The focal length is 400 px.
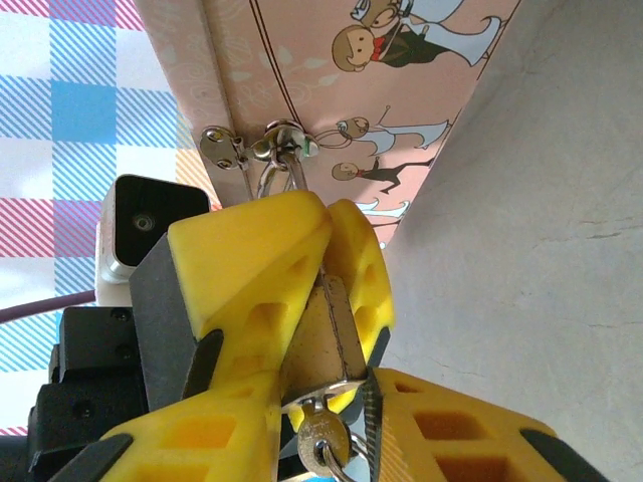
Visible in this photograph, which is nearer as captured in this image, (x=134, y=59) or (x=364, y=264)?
(x=364, y=264)

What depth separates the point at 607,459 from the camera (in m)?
0.117

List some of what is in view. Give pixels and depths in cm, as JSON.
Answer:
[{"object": "key", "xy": [324, 442], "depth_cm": 8.5}, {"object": "latch", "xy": [256, 146], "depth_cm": 12.7}]

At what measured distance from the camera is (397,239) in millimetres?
246

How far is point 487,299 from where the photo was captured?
167mm

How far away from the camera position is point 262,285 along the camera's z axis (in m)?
0.084

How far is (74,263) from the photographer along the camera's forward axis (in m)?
0.603

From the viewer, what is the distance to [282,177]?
0.138 m

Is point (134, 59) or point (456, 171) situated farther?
point (134, 59)

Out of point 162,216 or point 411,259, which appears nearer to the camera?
point 162,216

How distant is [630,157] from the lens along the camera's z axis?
4.38 inches

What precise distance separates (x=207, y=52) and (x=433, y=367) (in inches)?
7.10

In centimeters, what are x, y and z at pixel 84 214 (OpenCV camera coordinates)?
(-35.6, -4.3, 60.2)

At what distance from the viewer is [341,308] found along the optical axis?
0.300 feet

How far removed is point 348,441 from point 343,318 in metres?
0.026

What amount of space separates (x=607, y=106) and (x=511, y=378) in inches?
3.99

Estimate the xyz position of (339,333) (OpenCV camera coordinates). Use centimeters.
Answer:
(0.5, 2.0, 8.7)

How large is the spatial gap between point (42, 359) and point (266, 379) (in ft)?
2.174
